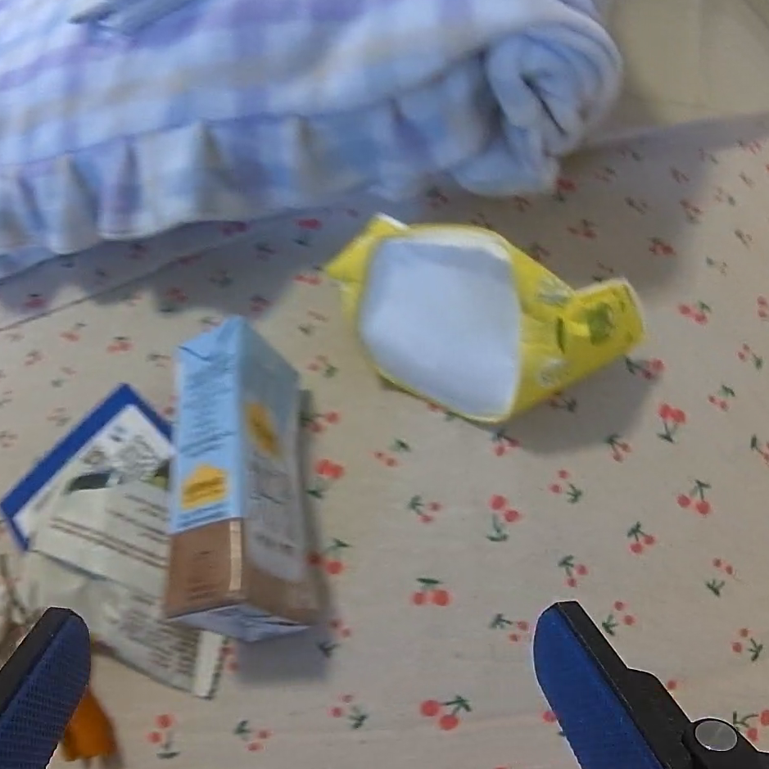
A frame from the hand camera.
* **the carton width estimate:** 1.9 in
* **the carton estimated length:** 4.7 in
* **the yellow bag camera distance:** 8.2 in
